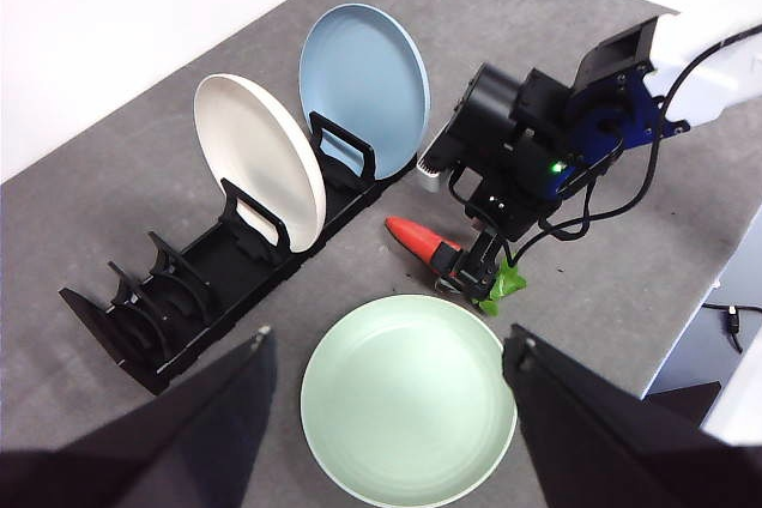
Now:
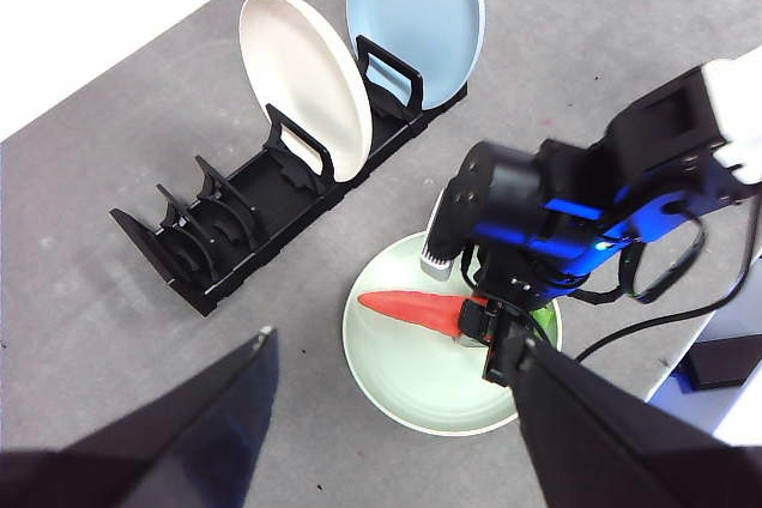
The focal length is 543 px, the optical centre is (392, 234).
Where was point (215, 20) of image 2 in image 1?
[170, 97]
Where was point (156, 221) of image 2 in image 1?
[107, 298]
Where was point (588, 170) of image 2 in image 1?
moved
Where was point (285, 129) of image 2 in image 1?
[240, 202]
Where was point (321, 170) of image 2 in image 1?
[277, 241]
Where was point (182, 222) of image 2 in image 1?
[134, 298]
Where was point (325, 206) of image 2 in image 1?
[281, 277]
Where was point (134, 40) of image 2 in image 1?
[88, 117]
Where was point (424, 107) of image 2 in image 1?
[377, 177]
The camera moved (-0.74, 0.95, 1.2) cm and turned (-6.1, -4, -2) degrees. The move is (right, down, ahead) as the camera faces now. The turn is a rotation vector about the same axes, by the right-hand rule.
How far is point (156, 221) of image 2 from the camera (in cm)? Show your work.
In image 1: (107, 298)
Lens distortion: small
Without the rotation = (107, 298) rotated by (6.1, 4, 2) degrees = (154, 230)
Disparity in y = 230 − 221 = 9 px, too small to triangulate
Depth by eye ≈ 64.0 cm
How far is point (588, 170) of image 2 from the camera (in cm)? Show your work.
In image 1: it moved, so can't triangulate
Depth by eye ≈ 30.1 cm
